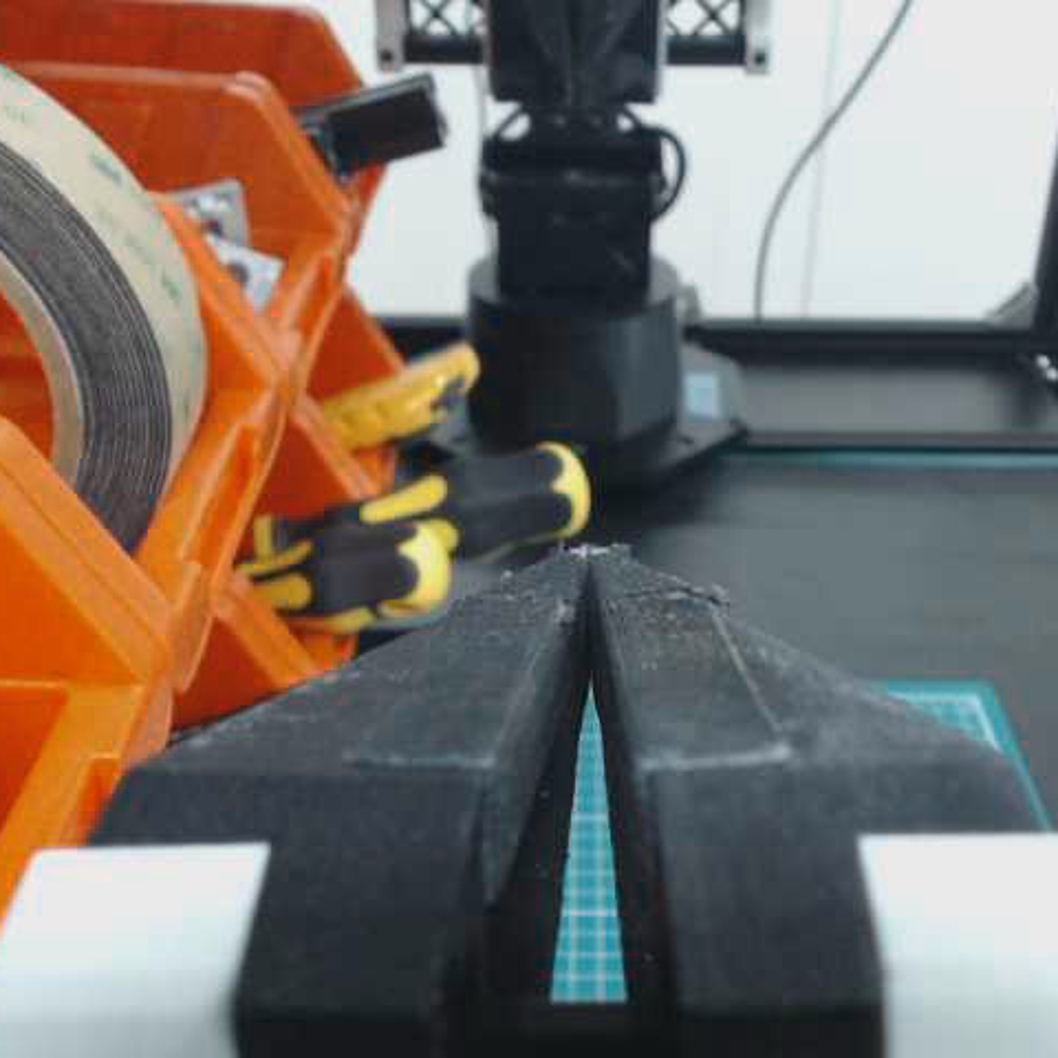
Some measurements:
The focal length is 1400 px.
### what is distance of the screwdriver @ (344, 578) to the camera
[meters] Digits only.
0.443

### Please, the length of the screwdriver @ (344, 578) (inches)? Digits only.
2.3

